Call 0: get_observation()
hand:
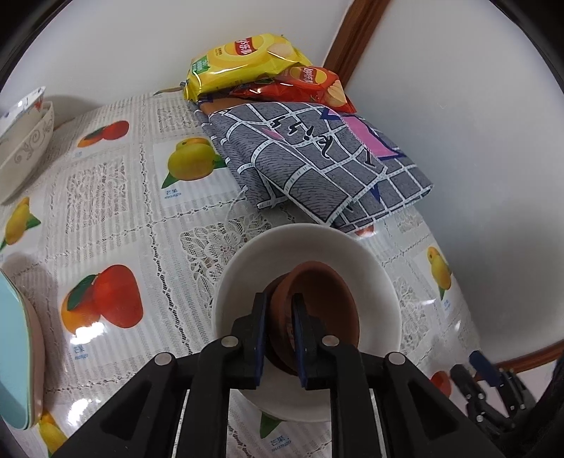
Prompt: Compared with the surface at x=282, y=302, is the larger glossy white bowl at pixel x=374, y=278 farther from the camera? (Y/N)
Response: Y

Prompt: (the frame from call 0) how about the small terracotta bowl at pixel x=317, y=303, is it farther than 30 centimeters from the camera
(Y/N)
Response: N

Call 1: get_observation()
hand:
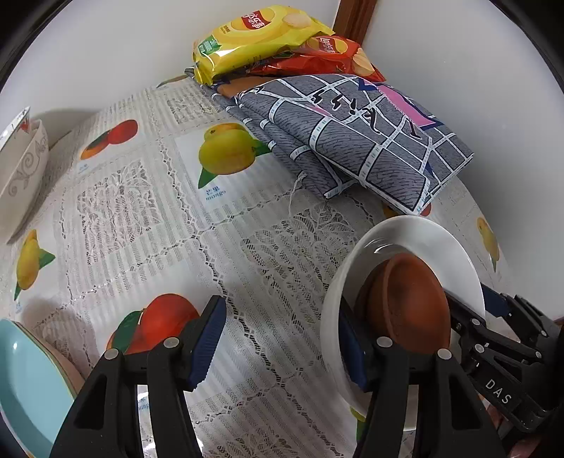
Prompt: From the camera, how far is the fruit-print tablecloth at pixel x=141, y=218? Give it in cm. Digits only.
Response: 14.6

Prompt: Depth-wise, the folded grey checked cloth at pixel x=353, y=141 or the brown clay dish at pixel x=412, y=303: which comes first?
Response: brown clay dish

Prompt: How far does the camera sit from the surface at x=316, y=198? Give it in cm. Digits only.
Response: 16.9

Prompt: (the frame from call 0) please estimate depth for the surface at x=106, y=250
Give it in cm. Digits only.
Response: 14.3

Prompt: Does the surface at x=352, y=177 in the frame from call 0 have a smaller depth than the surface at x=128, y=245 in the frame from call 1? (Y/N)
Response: N

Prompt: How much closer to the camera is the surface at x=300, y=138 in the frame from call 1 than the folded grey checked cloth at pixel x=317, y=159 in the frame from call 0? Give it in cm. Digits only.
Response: 6.7

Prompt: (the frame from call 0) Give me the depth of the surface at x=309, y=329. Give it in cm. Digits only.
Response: 8.1

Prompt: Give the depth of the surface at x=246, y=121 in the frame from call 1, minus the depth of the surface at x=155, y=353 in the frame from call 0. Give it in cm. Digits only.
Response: 6.2

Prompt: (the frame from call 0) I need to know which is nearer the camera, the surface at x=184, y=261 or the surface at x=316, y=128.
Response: surface at x=184, y=261

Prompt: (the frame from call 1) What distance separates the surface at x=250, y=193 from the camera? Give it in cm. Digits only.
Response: 16.7

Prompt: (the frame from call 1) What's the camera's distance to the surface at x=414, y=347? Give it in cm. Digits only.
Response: 9.5

